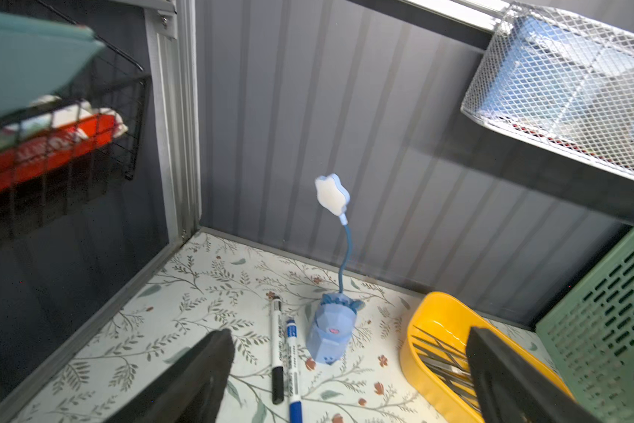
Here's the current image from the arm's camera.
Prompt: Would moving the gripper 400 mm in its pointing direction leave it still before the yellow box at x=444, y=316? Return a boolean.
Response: false

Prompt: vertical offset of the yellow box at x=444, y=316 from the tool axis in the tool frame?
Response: down by 301 mm

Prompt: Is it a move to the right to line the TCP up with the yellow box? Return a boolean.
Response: true

